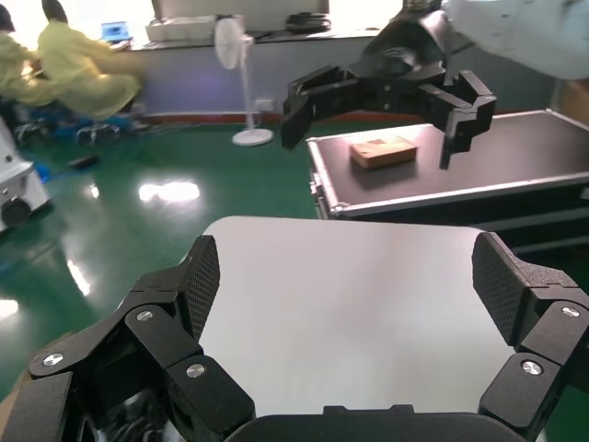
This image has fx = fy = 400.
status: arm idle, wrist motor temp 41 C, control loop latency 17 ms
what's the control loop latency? The control loop latency is 17 ms.
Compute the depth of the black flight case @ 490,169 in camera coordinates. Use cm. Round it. 160cm
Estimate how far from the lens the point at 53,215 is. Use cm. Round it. 249cm
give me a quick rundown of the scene A wrist camera looks past an open black gripper at a blank white surface, with a second black gripper hanging above a dark case with metal edges. A small brown block sits on the case. Behind that are a glossy floor, a white standing fan and people in yellowish clothing near the windows.
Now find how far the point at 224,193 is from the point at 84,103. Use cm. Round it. 168cm
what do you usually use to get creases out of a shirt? An iron.
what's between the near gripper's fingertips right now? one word Nothing
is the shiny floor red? No, it's green.
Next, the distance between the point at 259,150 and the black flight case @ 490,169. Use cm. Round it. 205cm
